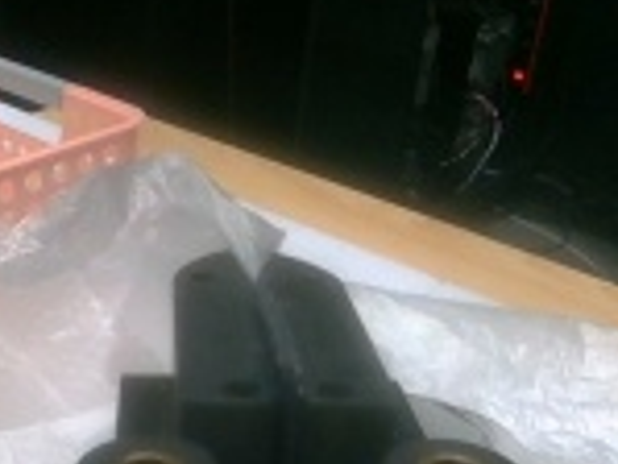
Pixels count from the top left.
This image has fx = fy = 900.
nearer of the surface at x=549, y=89 and the surface at x=416, y=279	The surface at x=416, y=279.
the surface at x=508, y=283 camera distance	51 cm.
the surface at x=201, y=113 observed depth	166 cm.
the surface at x=358, y=147 z-depth	186 cm.
viewer distance to the surface at x=516, y=221	196 cm.
the surface at x=445, y=176 observed depth	202 cm.
